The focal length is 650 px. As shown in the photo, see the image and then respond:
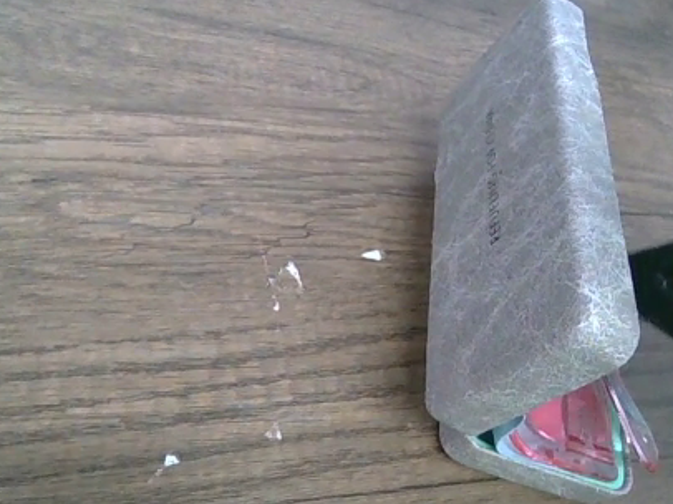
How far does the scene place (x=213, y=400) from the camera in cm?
19.7

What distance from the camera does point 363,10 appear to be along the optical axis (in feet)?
1.211

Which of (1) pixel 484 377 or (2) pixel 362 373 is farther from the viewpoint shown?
(2) pixel 362 373

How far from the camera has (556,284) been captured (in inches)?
6.67

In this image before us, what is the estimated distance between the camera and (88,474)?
0.169 meters

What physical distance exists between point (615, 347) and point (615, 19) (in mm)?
401

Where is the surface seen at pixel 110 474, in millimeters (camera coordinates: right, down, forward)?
(-63, 62, 172)

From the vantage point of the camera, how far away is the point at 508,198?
21.0cm

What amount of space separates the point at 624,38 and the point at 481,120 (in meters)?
0.277

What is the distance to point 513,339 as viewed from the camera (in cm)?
17.6

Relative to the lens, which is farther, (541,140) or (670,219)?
(670,219)

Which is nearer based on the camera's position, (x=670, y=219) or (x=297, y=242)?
(x=297, y=242)

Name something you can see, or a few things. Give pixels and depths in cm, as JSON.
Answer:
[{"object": "counter", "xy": [48, 209], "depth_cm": 21.6}]

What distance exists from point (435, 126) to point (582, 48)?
0.100 metres

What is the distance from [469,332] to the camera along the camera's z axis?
196 mm

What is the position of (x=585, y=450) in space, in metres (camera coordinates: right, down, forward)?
(0.081, 0.064, 0.211)

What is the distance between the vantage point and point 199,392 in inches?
7.77

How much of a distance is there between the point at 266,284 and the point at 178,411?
0.060 metres
